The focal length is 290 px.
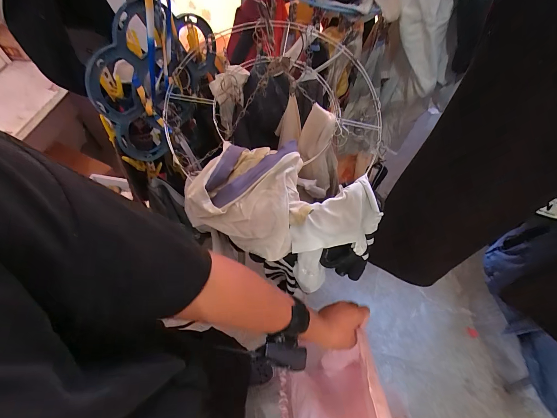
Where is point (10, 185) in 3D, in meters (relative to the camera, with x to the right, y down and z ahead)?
(-0.148, -0.013, 0.158)

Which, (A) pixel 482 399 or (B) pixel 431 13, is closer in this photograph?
(B) pixel 431 13

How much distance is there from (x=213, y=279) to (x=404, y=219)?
0.343m

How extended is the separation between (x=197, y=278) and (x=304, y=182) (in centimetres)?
28.2

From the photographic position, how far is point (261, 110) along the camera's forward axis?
55.2cm

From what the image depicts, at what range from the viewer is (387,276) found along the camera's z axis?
47.04 inches

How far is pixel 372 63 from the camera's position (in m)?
0.696

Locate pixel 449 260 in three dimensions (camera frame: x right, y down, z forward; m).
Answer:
(0.325, 0.097, 0.545)

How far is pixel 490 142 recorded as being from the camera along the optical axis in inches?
15.90

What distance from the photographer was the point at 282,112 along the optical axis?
555mm

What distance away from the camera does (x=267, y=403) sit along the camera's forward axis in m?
1.059

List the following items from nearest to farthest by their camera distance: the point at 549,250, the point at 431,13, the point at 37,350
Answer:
the point at 37,350
the point at 431,13
the point at 549,250

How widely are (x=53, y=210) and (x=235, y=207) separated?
0.242 metres

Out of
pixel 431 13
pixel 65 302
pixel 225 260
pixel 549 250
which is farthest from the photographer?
pixel 549 250

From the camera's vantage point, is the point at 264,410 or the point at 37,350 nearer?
the point at 37,350

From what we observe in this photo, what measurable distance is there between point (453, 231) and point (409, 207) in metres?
0.096

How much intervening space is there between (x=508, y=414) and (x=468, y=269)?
0.508m

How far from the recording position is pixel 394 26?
68.5 cm

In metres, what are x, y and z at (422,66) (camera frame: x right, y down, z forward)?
(0.318, -0.314, 0.634)

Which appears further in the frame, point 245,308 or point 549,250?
point 549,250

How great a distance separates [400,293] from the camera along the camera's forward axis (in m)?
1.190

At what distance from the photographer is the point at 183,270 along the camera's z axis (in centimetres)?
28.9

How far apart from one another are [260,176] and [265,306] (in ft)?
0.573
